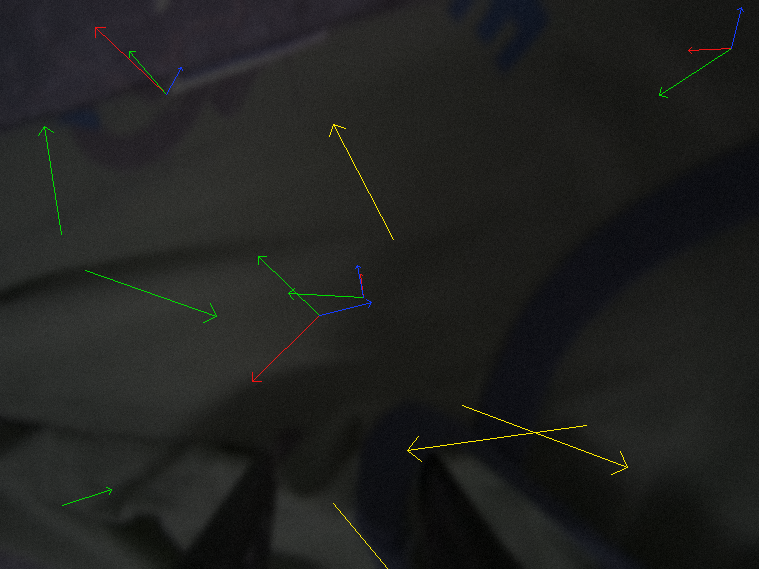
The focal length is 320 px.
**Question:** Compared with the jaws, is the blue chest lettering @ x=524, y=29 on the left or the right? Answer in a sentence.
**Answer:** Compared with the jaws, the blue chest lettering @ x=524, y=29 is off to the right.

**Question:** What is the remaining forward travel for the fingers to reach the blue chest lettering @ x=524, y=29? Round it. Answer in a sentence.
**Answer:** Along where the gripper points, the separation between its tips and the blue chest lettering @ x=524, y=29 is 6 centimeters.

